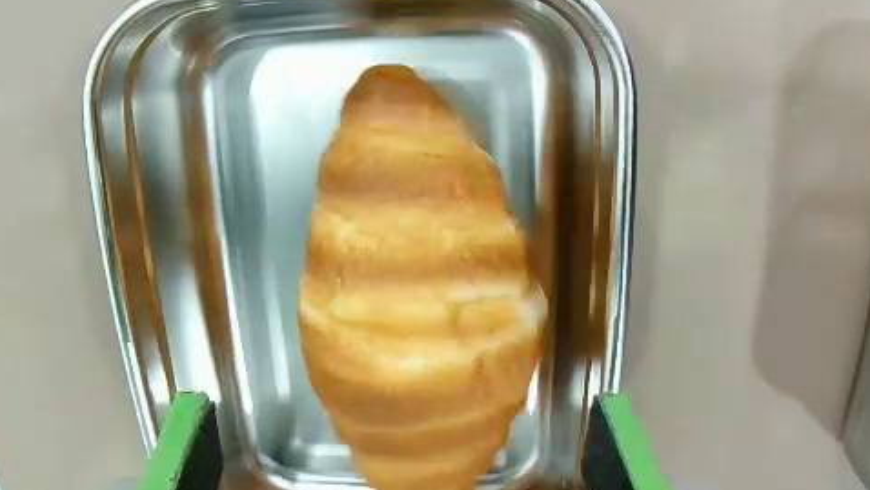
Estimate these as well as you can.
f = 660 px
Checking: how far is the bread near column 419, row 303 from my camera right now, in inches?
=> 6.3 inches
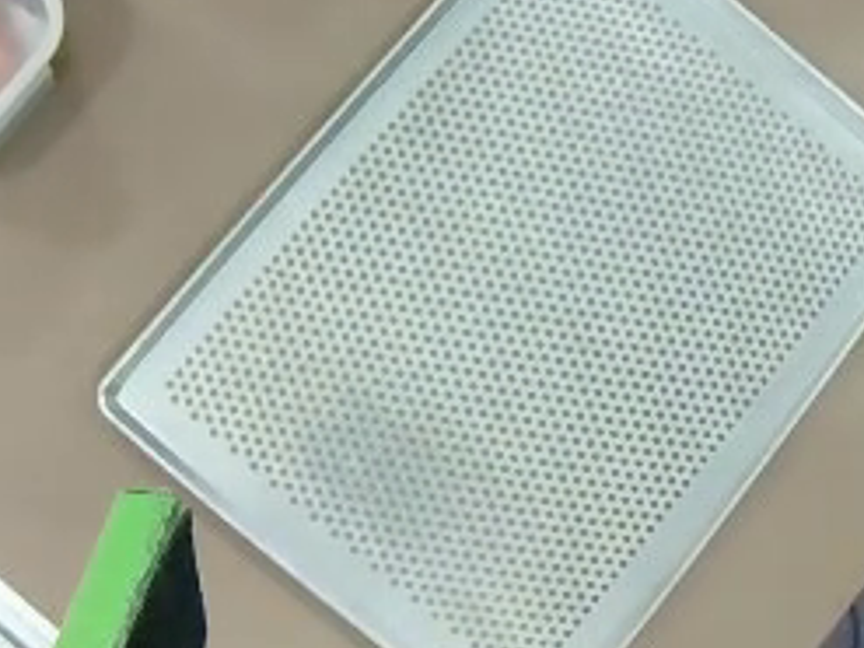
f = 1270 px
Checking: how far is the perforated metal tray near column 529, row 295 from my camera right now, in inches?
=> 27.2 inches
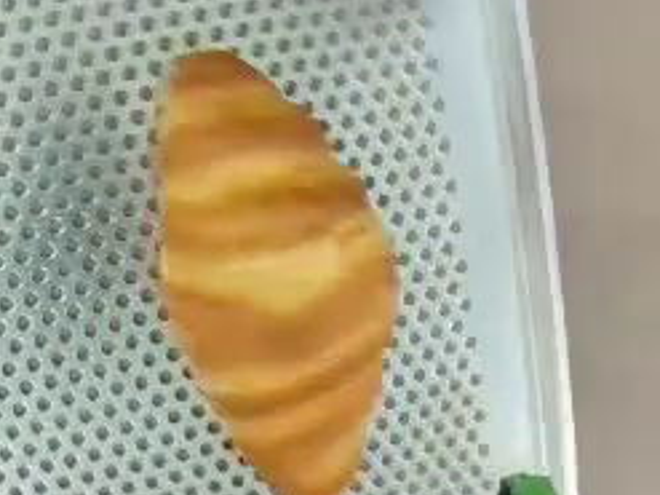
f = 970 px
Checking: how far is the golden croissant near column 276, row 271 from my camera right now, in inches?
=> 10.2 inches
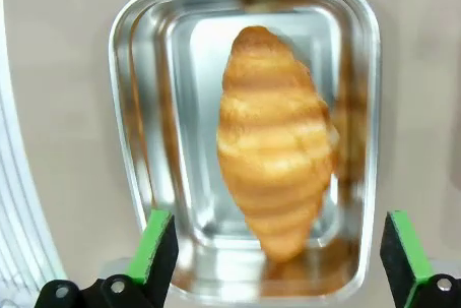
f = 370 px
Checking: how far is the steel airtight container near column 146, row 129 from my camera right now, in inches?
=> 7.8 inches
